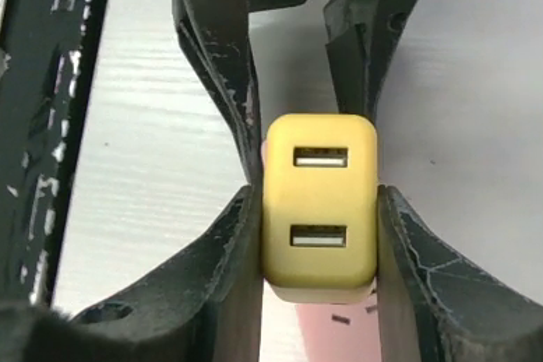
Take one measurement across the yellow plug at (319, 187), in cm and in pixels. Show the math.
Physical size ≈ 4.2 cm
Opposite edges: (318, 302), (321, 115)
Size in pixels = sqrt((321 - 318)^2 + (302 - 115)^2) = 187 px
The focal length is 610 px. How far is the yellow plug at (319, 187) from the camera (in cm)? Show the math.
Depth = focal length * physical size / size in pixels = 610 * 4.2 / 187 = 13.7 cm
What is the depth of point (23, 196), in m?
0.291
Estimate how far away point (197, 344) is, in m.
0.066
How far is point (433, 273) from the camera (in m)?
0.090
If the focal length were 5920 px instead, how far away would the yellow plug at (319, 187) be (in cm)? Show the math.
Depth = focal length * physical size / size in pixels = 5920 * 4.2 / 187 = 133.0 cm
